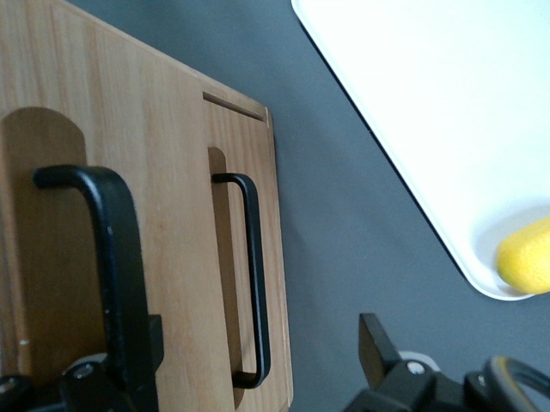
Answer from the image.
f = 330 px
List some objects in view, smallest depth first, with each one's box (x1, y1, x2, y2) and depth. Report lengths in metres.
- wooden cabinet: [0, 0, 292, 412]; 0.139 m
- yellow lemon: [497, 217, 550, 294]; 0.257 m
- white tray: [293, 0, 550, 300]; 0.303 m

